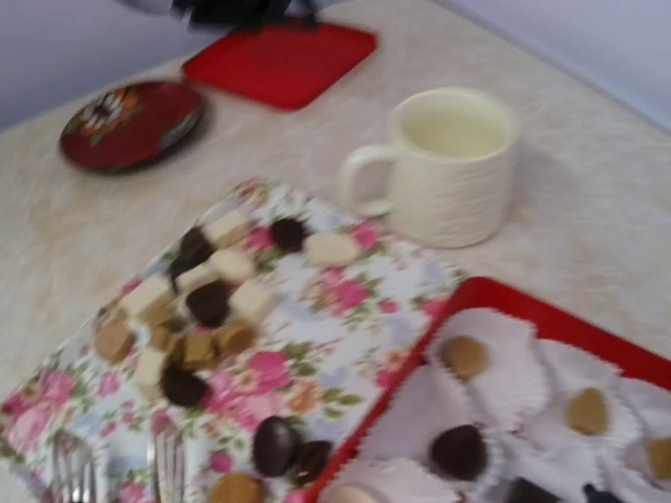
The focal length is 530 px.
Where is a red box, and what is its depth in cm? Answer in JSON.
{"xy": [478, 292], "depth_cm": 32.6}
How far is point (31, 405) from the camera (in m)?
0.338
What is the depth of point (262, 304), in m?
0.368
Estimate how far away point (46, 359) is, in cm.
34.8
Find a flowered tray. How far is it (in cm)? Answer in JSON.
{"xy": [339, 335], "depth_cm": 36.2}
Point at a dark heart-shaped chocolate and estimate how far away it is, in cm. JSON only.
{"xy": [457, 453], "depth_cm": 28.0}
